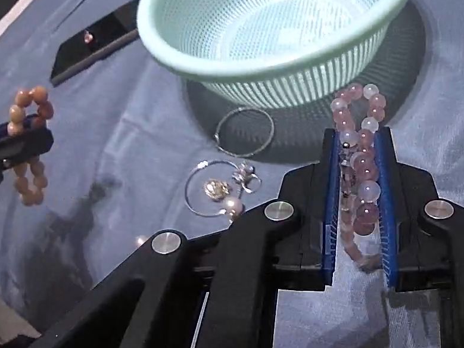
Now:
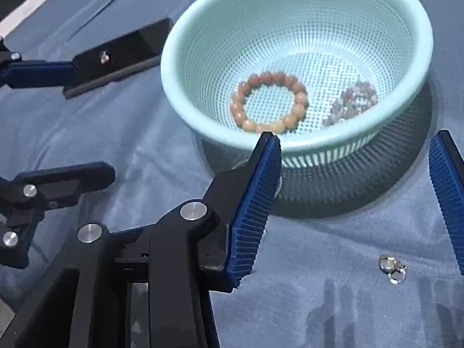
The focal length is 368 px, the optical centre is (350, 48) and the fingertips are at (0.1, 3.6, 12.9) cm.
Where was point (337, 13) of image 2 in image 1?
out of view
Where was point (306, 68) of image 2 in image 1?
[290, 11]
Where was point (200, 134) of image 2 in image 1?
[181, 75]
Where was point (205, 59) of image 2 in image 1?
[186, 13]
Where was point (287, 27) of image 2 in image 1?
out of view
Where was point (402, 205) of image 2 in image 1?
[405, 135]
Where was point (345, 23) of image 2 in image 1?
out of view
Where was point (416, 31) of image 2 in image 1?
out of view
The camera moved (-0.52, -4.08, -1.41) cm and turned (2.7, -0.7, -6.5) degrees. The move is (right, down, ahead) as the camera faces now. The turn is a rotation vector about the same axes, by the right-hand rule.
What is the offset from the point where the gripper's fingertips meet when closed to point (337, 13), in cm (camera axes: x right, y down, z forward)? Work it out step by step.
In image 1: out of view, so can't triangulate
Estimated depth ≈ 35.4 cm
Right of the camera = (x - centre x) · depth / focal length = (337 - 350) · 35.4 / 368 = -1.3 cm
Down from the camera = (y - centre y) · depth / focal length = (13 - 48) · 35.4 / 368 = -3.4 cm
From the fingertips = (right, down, depth) - fingertips = (-1.3, -3.4, 35.4) - (0.1, 3.6, 12.9) = (-1.4, -7.0, 22.5) cm
If I closed now, would that point be between the fingertips? no
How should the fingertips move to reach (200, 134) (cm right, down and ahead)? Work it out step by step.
In image 1: (181, 75)
Lens distortion: too large to triangulate
Estimated depth ≈ 21.0 cm
Right of the camera ≈ -9.3 cm
Down from the camera ≈ 5.4 cm
From the fingertips = (right, down, depth) - fingertips = (-9.3, 5.4, 21.0) - (0.1, 3.6, 12.9) = (-9.4, 1.8, 8.1) cm
If I closed now, would that point be between the fingertips? no
